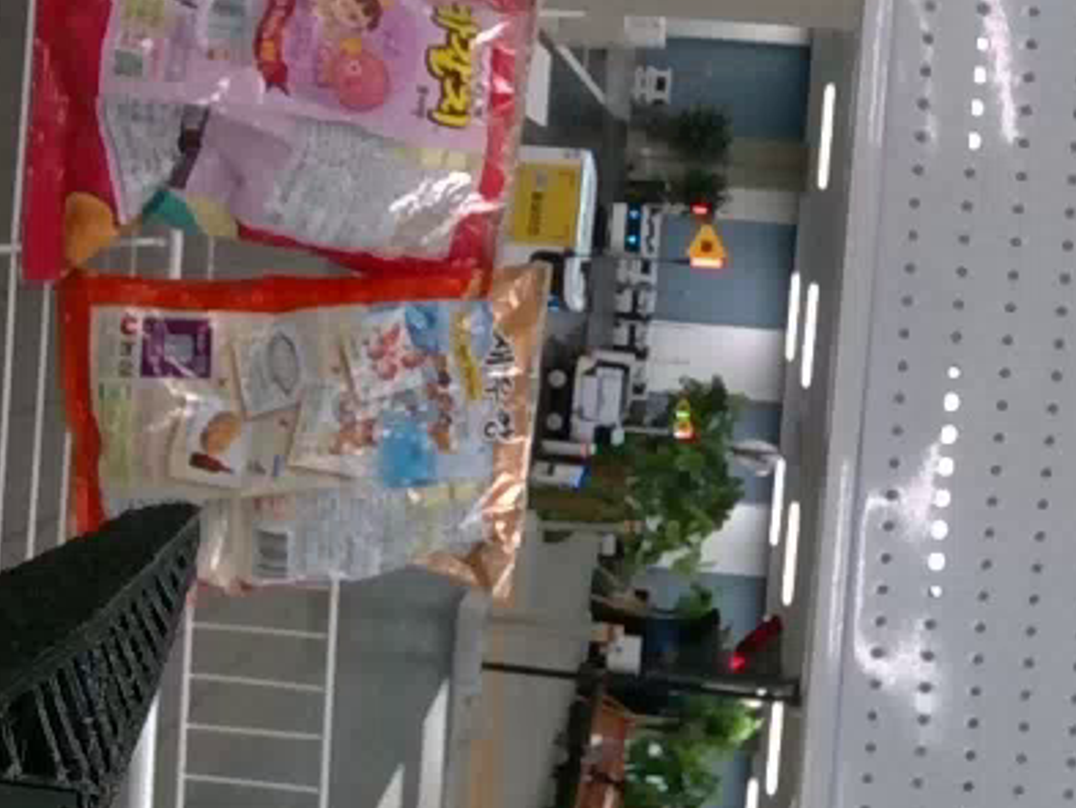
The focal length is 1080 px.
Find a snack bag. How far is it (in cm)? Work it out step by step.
Position in the image: (324, 105)
Edges: (34, 92), (518, 112)
Size in pixels = √((518 − 34)² + (112 − 92)²) = 484 px
Actual size ≈ 21.0 cm
Distance from the camera = focal length × actual size / size in pixels = 1080 × 21.0 / 484 = 46.9 cm
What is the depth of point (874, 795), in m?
0.536
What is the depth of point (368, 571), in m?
0.501
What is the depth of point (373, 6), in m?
0.474
